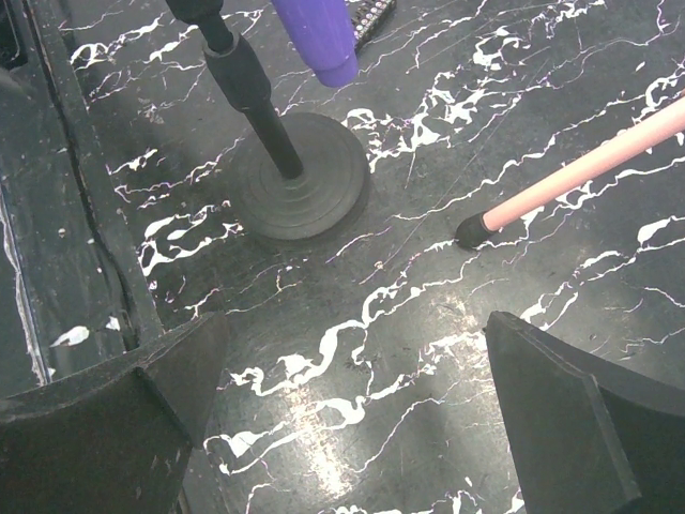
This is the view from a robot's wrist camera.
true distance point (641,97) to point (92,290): 44.5 centimetres
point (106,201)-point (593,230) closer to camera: Point (593,230)
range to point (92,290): 36.9 centimetres
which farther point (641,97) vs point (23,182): Point (23,182)
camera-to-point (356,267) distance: 33.5 centimetres
